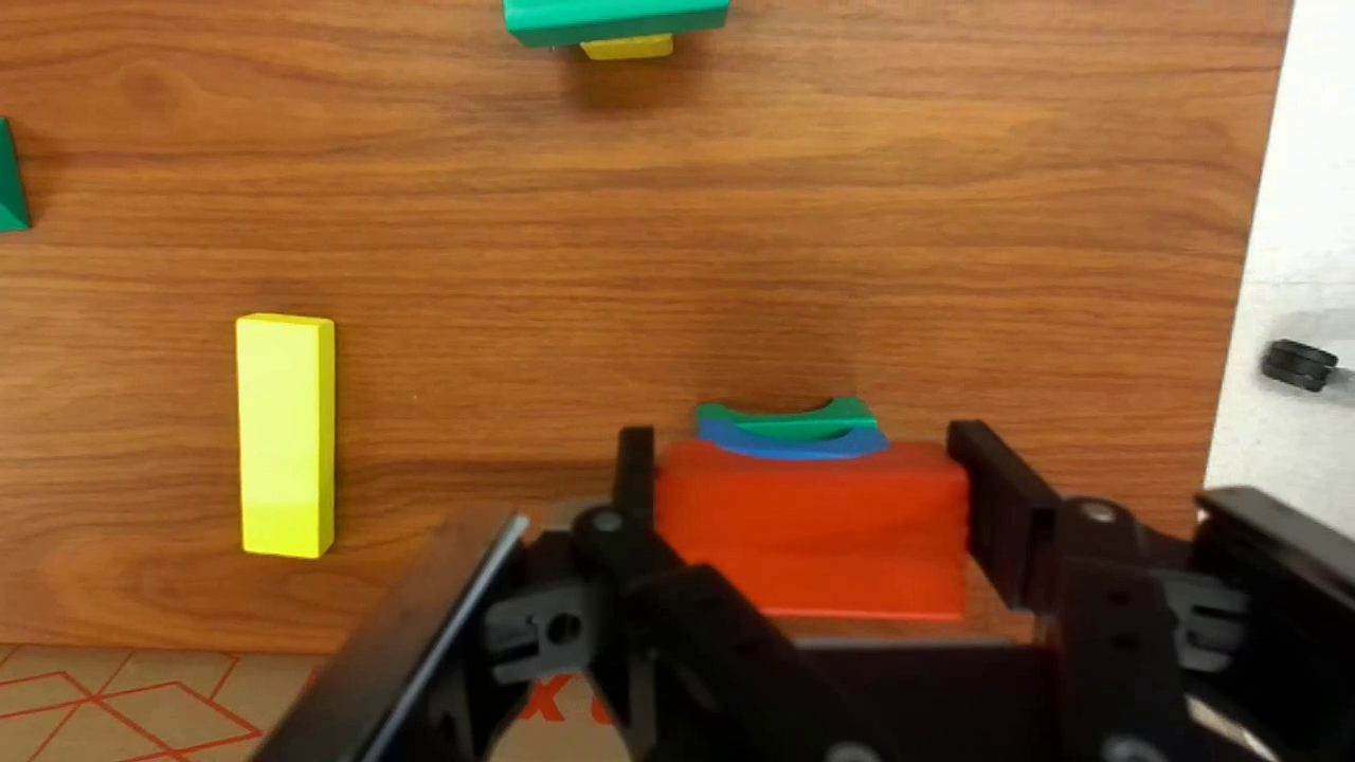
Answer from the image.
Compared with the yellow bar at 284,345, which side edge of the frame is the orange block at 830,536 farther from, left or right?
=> left
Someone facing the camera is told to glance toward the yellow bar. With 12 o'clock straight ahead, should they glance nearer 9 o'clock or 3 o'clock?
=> 3 o'clock
